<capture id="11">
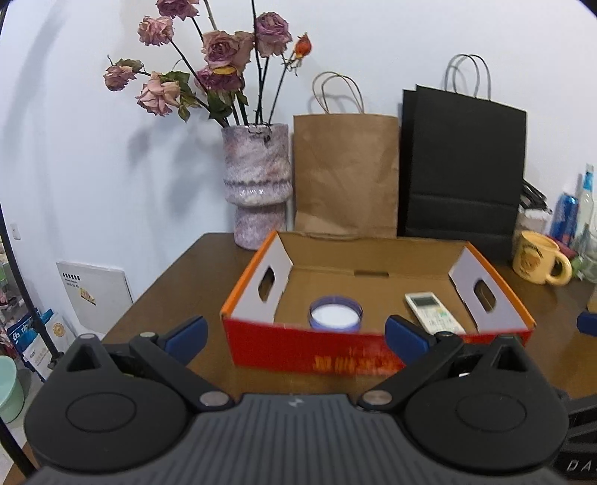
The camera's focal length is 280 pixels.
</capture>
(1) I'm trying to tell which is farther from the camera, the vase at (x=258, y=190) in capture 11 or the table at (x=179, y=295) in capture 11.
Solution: vase
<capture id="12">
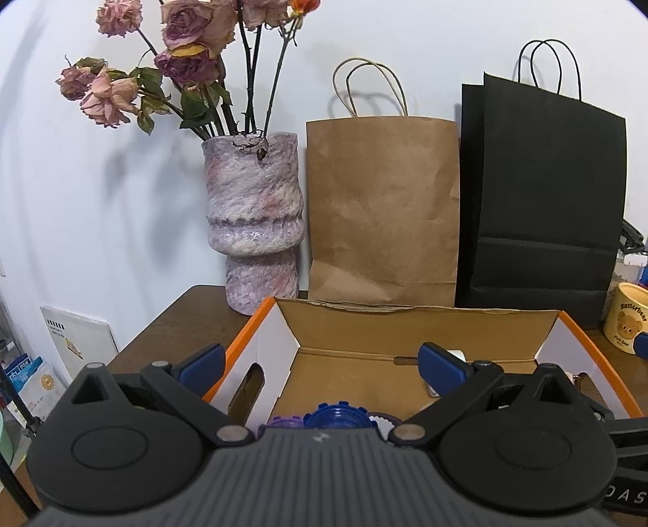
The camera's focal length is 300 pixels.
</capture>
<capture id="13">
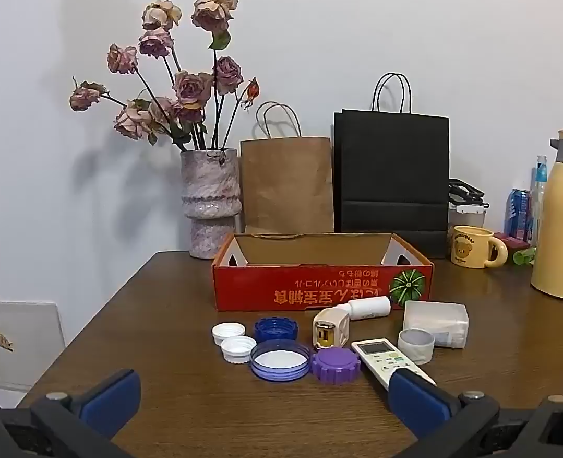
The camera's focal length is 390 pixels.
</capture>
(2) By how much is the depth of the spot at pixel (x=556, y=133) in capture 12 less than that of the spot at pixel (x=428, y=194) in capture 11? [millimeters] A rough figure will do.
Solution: 199
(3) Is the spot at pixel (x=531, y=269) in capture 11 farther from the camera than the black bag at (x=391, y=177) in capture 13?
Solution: No
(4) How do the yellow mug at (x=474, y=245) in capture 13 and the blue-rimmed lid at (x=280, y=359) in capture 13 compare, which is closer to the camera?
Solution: blue-rimmed lid
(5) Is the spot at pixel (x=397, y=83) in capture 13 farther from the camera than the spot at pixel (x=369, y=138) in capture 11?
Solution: Yes
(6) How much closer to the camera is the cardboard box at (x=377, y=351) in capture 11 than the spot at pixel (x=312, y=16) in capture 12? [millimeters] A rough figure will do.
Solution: 103
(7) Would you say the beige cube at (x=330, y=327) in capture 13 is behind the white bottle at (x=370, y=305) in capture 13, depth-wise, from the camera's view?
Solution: No
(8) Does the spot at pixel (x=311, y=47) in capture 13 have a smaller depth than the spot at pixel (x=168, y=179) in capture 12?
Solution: No
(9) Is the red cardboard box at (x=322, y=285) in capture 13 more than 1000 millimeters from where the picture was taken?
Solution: No
